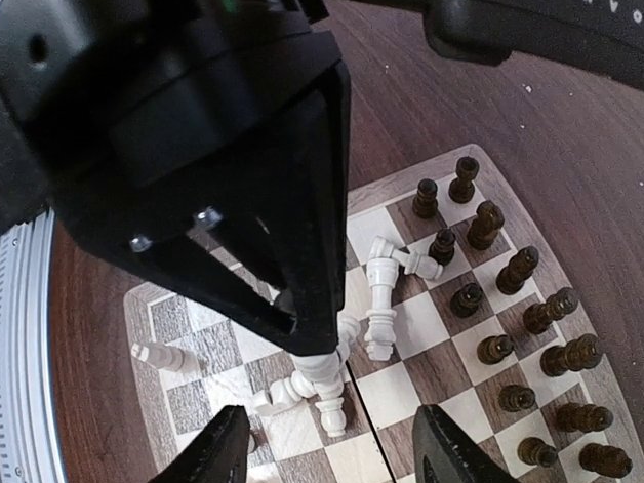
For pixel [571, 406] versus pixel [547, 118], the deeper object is pixel [547, 118].
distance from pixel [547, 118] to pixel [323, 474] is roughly 32 cm
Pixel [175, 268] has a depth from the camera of 8 cm.
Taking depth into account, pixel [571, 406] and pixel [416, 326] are 10 cm apart.
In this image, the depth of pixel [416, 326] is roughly 19 cm.
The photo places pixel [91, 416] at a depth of 22 cm.
